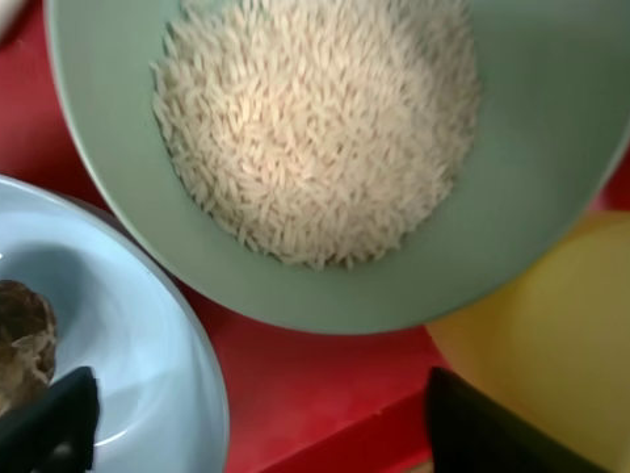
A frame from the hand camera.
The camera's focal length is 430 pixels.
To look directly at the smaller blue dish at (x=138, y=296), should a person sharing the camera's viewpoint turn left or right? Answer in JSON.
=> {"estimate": "left"}
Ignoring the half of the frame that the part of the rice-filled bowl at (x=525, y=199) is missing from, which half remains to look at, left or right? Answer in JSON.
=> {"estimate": "right"}
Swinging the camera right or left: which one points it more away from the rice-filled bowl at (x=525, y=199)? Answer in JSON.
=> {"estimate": "left"}
